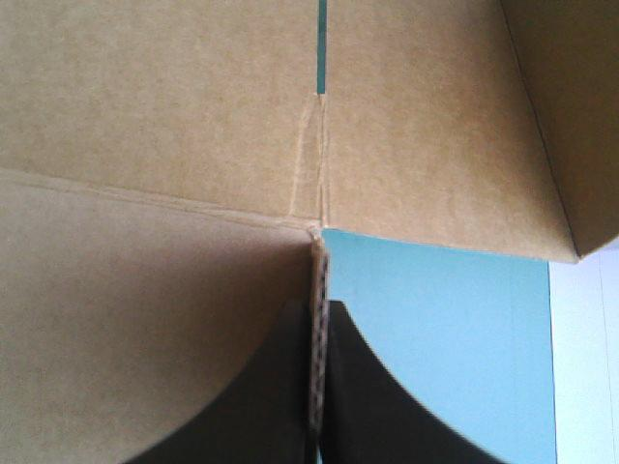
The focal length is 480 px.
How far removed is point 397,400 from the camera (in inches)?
3.02

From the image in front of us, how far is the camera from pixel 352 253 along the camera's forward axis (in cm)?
28.8

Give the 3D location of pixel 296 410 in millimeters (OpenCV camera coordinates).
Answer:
(-2, 31, 73)

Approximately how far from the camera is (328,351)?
9.2 centimetres

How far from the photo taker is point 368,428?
68mm

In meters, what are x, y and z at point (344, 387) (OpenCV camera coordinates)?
(0.006, 0.030, 0.080)

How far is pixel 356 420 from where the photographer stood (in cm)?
7.0

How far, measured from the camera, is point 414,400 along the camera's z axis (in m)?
0.08

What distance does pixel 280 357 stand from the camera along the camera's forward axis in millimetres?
90

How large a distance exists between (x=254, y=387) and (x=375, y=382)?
0.02m

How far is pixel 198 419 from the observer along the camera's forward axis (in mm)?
70

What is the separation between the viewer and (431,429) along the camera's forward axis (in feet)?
0.22

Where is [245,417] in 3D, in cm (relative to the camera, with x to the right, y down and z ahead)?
(-0.9, 3.0, 7.0)

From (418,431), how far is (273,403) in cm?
2.2
